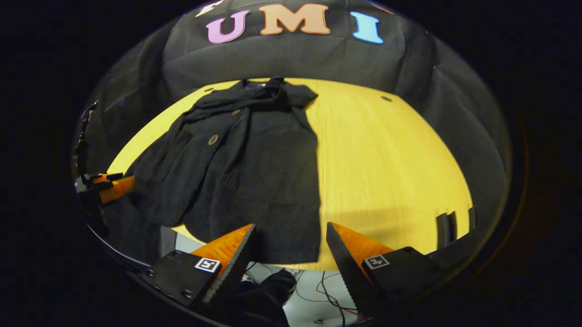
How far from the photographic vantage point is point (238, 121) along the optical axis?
28.6 centimetres

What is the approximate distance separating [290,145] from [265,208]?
0.131 meters

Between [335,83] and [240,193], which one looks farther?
[335,83]

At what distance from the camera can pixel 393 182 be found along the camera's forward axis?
20.8 cm

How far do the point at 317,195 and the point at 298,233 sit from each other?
0.209ft

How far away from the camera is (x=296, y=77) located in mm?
636

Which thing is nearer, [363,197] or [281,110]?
[363,197]

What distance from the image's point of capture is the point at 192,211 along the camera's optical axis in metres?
0.176

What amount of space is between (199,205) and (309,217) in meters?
0.150

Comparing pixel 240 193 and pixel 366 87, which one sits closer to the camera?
pixel 240 193

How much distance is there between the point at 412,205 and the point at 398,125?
31.1 centimetres

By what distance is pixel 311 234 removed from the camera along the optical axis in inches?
6.33

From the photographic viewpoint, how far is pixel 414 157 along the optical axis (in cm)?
25.0

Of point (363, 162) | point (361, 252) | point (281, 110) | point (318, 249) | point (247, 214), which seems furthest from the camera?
point (281, 110)

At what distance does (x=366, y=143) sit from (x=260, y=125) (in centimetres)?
22.3

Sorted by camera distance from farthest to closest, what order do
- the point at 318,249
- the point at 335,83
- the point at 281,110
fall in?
the point at 335,83 → the point at 281,110 → the point at 318,249

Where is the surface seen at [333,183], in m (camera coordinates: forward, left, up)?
(0.209, -0.065, -0.009)

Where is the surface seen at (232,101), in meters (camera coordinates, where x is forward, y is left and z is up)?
(0.340, 0.150, 0.235)

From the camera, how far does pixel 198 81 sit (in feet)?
2.113

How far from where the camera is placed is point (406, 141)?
11.26 inches

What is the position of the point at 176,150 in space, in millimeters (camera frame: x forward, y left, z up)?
(245, 232, 64)

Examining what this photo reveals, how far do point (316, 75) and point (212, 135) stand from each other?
0.683 meters

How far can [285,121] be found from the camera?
30.6 cm
